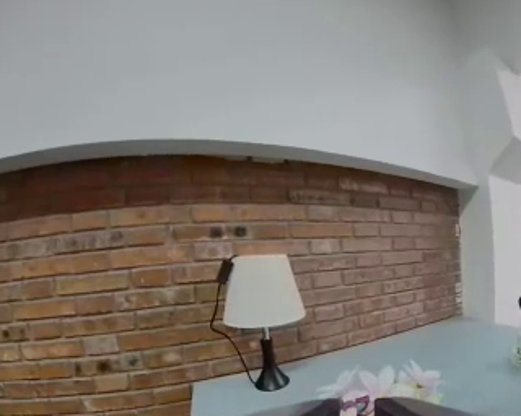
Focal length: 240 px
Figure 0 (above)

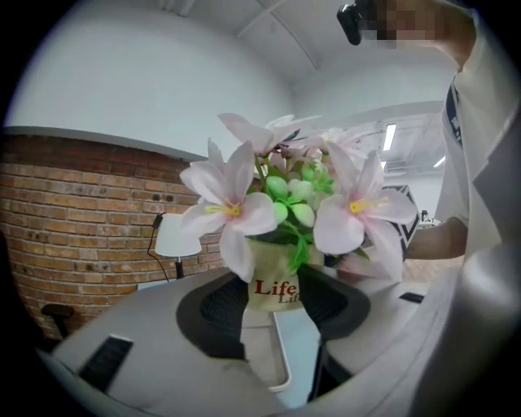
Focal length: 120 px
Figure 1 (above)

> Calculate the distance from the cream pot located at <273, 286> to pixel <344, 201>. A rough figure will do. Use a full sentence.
Between the cream pot located at <273, 286> and pixel <344, 201>, the distance is 8cm.
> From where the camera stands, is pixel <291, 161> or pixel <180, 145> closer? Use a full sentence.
The nearer to the camera, of pixel <291, 161> and pixel <180, 145>, is pixel <291, 161>.
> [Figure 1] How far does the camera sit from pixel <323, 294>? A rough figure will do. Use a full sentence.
The camera depth at pixel <323, 294> is 6cm.
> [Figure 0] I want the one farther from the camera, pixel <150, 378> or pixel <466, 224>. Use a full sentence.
Measured from the camera, the farther of pixel <150, 378> and pixel <466, 224> is pixel <466, 224>.
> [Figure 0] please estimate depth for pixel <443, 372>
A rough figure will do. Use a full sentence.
Pixel <443, 372> is at a depth of 41cm.
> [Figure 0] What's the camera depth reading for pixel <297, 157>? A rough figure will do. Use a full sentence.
The camera depth at pixel <297, 157> is 76cm.
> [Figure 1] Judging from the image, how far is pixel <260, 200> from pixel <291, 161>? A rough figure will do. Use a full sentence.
The Euclidean distance from pixel <260, 200> to pixel <291, 161> measures 4cm.
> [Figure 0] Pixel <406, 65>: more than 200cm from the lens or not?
no
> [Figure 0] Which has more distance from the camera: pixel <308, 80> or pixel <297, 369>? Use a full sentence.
Comparing pixel <308, 80> and pixel <297, 369>, the more distant object is pixel <308, 80>.
